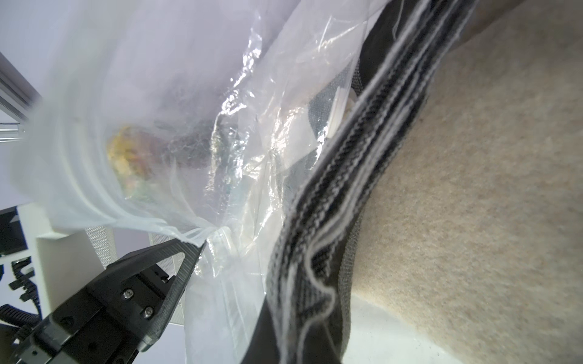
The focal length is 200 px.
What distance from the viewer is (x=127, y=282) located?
0.567 ft

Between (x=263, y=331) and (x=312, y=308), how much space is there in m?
0.02

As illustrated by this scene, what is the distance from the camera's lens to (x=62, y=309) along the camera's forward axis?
145 mm

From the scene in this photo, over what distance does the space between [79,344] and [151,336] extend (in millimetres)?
45

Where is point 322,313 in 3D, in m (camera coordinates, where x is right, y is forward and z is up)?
(0.011, 0.068, -0.042)

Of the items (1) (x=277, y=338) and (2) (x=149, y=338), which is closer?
(1) (x=277, y=338)

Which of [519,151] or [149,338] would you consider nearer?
[519,151]

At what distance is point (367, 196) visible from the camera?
0.272 ft

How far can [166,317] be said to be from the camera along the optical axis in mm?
182

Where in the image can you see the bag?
(158, 125)

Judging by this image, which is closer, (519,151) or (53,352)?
(519,151)

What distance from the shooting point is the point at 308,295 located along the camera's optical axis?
0.222 feet

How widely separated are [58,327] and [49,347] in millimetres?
14

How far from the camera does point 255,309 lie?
0.29m

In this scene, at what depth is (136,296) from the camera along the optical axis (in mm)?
174

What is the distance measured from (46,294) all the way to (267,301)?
0.624 ft

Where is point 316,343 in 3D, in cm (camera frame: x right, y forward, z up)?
(0.9, 6.1, -4.6)

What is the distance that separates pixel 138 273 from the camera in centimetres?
18.3
